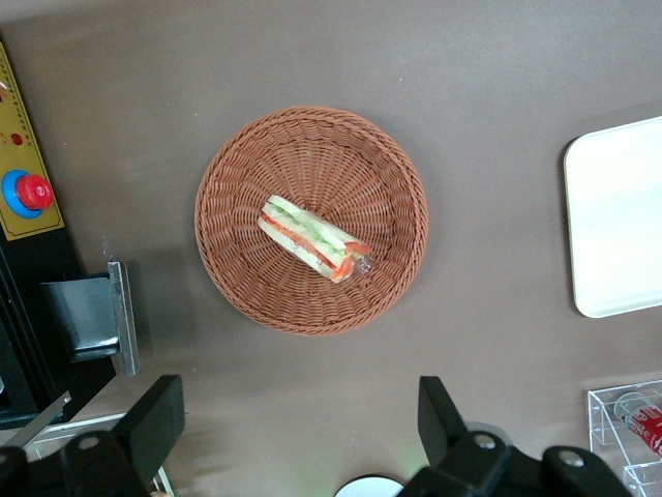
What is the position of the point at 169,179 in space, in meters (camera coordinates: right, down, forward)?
(-0.223, -0.100, 0.541)

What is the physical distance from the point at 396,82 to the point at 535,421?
56.4cm

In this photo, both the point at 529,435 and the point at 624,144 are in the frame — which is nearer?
the point at 624,144

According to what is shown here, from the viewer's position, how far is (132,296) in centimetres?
58.9

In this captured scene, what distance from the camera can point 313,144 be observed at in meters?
0.517

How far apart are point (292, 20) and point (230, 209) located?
0.812 feet

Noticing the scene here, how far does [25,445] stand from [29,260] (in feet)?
0.668

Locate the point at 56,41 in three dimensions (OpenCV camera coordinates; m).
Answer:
(-0.344, -0.263, 0.496)

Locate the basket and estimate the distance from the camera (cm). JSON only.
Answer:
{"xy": [232, 279], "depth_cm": 53.7}

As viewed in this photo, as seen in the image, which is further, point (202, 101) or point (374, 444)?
point (374, 444)

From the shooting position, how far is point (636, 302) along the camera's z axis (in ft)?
1.912

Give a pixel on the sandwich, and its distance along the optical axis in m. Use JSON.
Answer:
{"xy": [309, 238], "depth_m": 0.462}

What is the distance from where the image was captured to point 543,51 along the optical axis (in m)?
0.494

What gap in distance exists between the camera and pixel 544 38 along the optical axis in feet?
1.608

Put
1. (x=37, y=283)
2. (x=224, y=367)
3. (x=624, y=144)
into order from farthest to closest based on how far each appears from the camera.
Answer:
(x=224, y=367) > (x=624, y=144) > (x=37, y=283)

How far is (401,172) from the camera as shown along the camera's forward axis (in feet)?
1.577

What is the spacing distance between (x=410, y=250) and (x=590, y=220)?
26.1cm

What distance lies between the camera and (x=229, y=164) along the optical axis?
0.491m

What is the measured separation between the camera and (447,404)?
0.124 metres
